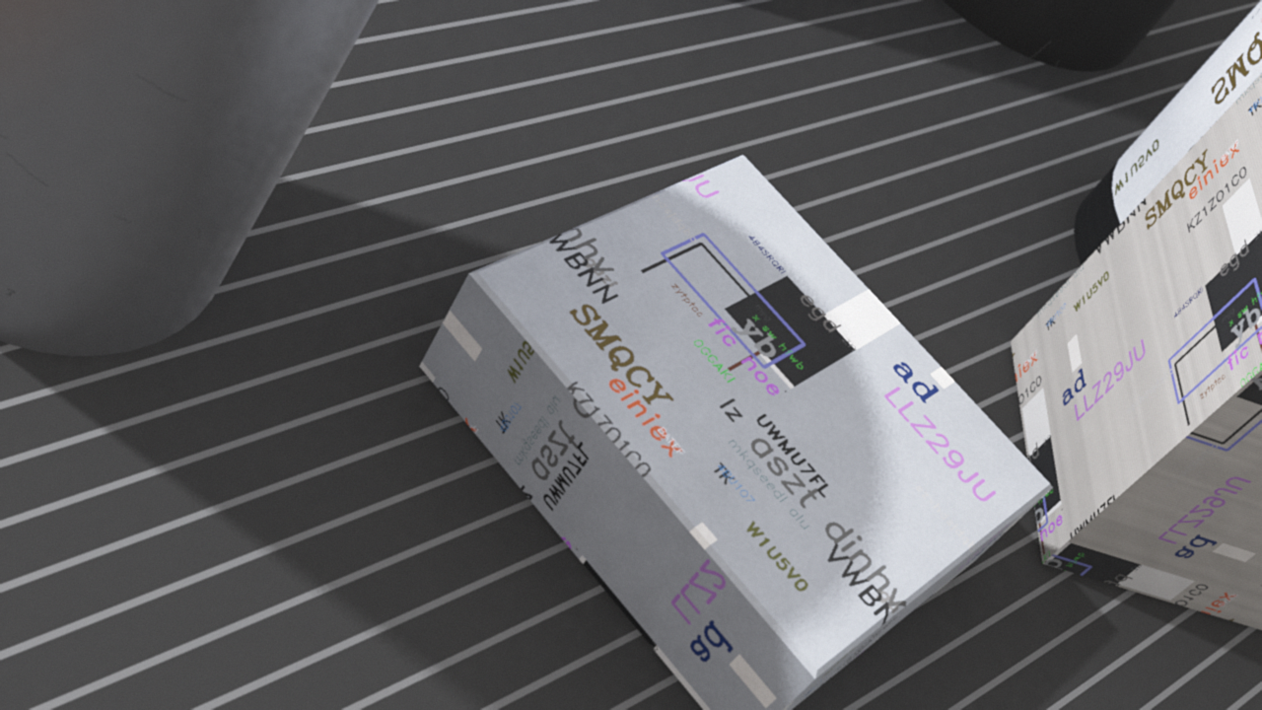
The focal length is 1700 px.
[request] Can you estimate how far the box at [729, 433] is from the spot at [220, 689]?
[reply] 8.7 cm
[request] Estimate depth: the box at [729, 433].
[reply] 27.0 cm
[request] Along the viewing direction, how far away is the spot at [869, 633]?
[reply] 25.7 cm
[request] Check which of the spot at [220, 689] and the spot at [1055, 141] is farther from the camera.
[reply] the spot at [1055, 141]
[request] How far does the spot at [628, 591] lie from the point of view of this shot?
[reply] 27.0 cm
